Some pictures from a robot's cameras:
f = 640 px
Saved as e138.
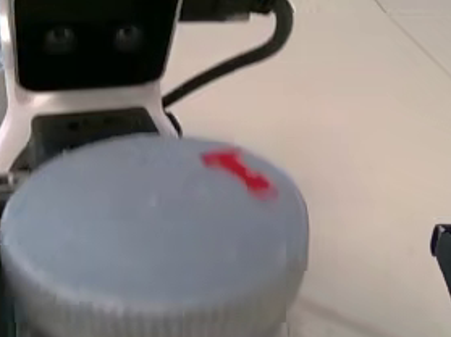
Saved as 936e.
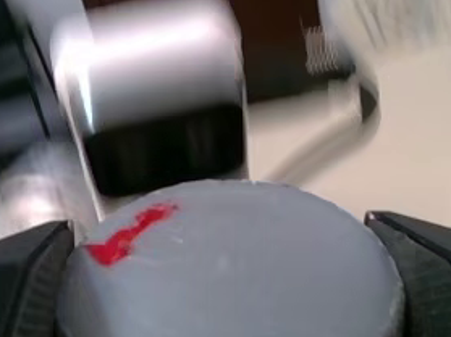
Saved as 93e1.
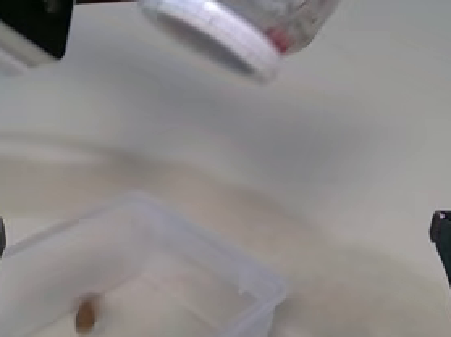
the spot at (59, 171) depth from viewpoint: 16.1 in
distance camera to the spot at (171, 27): 7.4 in
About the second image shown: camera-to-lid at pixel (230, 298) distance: 3.3 in
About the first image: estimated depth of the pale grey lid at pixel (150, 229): 3.7 in
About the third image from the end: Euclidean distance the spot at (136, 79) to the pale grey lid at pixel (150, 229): 3.8 in
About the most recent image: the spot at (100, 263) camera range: 13.0 in
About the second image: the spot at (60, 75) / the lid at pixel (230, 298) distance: 3.3 in
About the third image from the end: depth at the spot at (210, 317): 3.2 in
